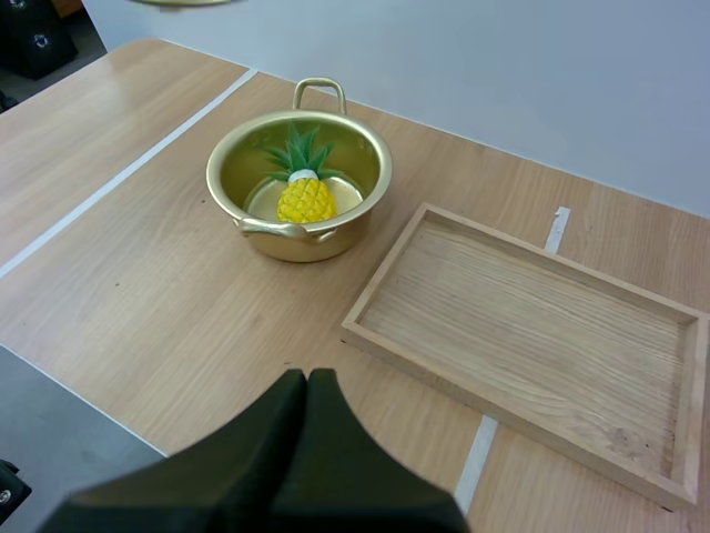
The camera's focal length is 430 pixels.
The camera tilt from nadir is 36°.
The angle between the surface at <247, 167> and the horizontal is 77°.
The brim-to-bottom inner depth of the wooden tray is 1.6 centimeters.
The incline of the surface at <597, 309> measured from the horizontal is 1°.
